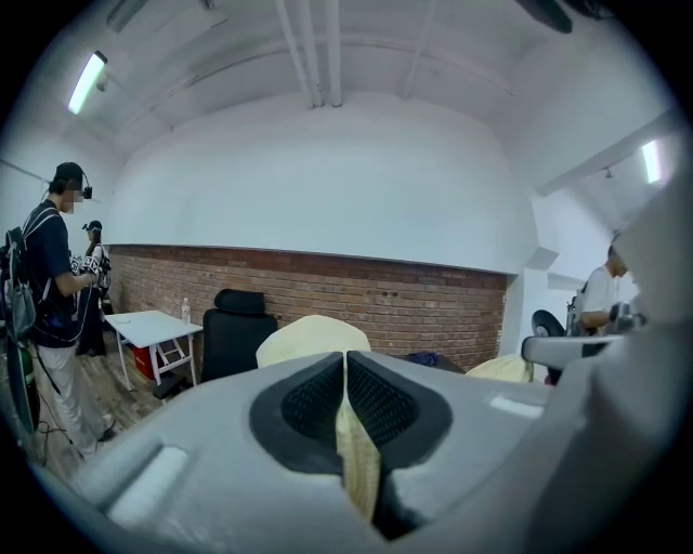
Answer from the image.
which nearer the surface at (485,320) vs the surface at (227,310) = the surface at (227,310)
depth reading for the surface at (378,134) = 1.058m
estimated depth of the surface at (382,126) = 1.062m
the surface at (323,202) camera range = 1.038m
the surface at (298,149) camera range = 1.054m
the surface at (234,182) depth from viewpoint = 1.050m
